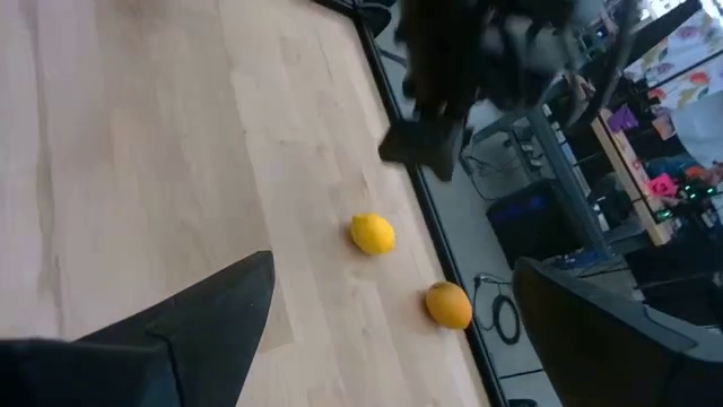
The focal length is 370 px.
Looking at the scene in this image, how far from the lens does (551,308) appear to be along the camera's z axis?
0.088 metres

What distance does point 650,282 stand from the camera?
8.765 ft

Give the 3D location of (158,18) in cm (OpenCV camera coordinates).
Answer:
(-24.7, -22.5, 43.7)

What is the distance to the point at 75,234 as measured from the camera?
30.0cm

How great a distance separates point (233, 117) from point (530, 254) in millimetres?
2522

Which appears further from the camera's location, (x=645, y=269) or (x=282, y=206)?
(x=645, y=269)

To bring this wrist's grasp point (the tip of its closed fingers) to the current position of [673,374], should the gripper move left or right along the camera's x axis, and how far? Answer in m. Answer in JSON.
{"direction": "right", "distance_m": 0.039}

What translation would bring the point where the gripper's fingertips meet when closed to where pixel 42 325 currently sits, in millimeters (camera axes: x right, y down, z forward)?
(-246, 69, 157)

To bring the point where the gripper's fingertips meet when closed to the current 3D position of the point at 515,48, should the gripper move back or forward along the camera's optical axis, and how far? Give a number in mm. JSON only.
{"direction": "forward", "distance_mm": 149}

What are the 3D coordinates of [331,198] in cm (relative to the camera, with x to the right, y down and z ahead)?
(-4.5, -0.9, 50.9)

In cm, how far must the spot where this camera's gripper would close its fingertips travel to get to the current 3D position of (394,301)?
41.8

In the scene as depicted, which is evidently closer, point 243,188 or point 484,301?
point 243,188

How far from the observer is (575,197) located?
8.026ft

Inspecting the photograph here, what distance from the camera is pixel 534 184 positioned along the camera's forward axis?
2522 millimetres

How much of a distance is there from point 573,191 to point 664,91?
188.5cm

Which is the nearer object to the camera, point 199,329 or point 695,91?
point 199,329

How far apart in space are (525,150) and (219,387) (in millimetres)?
3334

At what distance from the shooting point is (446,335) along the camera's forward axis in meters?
0.553

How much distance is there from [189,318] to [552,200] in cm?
269.7

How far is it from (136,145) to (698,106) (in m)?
4.295

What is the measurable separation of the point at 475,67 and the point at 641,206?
102.10 inches

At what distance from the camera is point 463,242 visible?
2.349 m

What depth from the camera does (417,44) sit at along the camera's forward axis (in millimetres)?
264

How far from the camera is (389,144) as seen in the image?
10.68 inches

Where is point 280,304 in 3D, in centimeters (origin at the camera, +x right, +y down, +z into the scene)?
(-9.0, 10.8, 39.6)

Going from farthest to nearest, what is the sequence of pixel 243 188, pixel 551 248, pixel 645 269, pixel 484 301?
1. pixel 645 269
2. pixel 551 248
3. pixel 484 301
4. pixel 243 188

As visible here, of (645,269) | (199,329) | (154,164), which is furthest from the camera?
(645,269)
